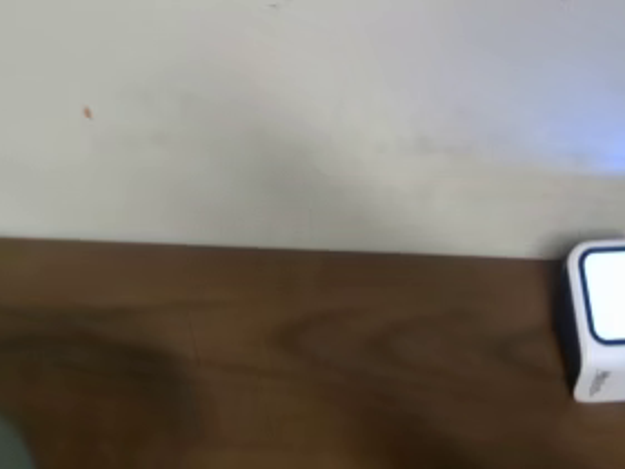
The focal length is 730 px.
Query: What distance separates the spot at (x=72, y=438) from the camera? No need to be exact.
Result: 61 cm.
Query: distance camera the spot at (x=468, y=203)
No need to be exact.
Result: 67 cm.
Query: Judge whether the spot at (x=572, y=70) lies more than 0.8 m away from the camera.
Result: No.
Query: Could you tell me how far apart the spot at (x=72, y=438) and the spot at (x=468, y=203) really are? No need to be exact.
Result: 41 cm.
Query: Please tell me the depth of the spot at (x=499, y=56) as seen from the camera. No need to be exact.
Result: 54 cm.
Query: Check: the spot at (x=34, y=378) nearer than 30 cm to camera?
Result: No.
